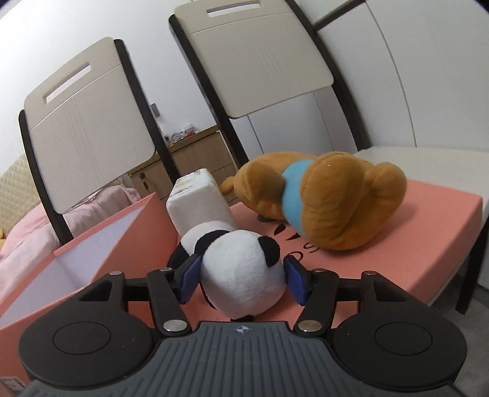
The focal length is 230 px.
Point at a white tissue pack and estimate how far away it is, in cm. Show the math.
Location: (199, 198)
Endpoints: (171, 219), (223, 196)
Size in pixels = sqrt((223 - 171)**2 + (219 - 196)**2) = 57 px
Real size ~ 5.7 cm
Distance from the camera = focal length * real size / size in pixels = 230 * 5.7 / 57 = 23.0 cm
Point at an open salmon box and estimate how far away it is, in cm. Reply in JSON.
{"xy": [101, 244], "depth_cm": 39.8}
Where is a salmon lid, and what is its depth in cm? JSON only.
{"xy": [428, 231], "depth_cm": 13.9}
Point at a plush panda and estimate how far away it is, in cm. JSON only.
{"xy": [241, 274], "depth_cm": 12.3}
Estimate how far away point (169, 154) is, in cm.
42.5
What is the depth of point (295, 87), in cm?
46.1
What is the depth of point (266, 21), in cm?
42.3
